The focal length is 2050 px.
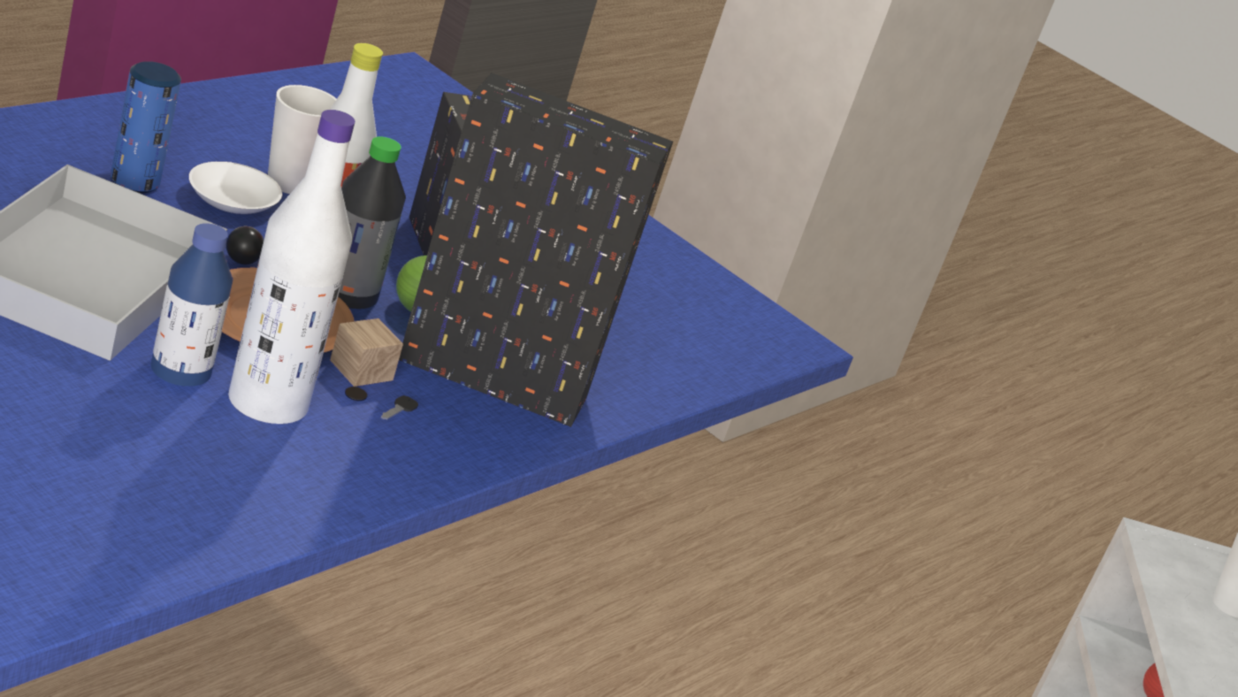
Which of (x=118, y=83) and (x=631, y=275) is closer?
(x=631, y=275)

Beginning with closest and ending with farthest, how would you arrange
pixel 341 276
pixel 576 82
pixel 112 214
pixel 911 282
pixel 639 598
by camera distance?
1. pixel 341 276
2. pixel 112 214
3. pixel 639 598
4. pixel 911 282
5. pixel 576 82

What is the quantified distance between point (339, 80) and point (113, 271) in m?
0.616

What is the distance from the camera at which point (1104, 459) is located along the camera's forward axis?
4.278 m

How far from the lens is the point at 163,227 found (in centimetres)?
211.2

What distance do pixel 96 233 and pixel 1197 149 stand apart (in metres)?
4.625

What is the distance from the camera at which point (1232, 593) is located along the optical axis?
2414mm

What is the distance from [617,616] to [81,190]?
146.5 centimetres

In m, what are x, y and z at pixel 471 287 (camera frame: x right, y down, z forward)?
(-0.144, -0.059, 1.999)

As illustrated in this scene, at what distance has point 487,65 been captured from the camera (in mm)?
3936

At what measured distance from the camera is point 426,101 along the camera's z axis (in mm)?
2596

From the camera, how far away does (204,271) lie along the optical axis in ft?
6.086

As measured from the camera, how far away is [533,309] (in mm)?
1993

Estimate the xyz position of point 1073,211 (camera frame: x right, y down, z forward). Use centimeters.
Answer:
(119.4, -35.9, 539.1)

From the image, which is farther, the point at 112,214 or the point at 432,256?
the point at 112,214

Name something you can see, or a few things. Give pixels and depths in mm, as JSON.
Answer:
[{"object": "coin", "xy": [355, 394], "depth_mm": 1977}, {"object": "key", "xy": [401, 406], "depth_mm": 1980}]

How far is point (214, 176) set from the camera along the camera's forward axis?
7.369ft

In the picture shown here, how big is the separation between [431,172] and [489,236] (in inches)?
11.97
